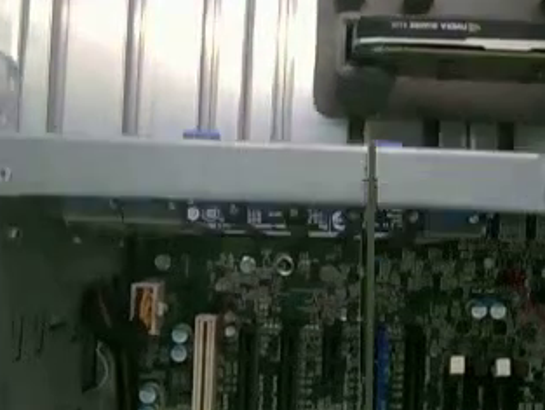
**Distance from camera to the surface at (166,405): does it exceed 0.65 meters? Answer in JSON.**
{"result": false}

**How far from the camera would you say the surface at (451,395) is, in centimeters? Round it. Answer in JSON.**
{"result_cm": 33}

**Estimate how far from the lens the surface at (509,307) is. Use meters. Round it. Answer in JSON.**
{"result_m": 0.33}

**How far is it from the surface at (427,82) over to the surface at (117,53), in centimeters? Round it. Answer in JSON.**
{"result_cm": 16}

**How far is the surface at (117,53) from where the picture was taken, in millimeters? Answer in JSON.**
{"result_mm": 371}

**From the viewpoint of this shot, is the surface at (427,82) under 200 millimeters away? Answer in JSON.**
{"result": false}

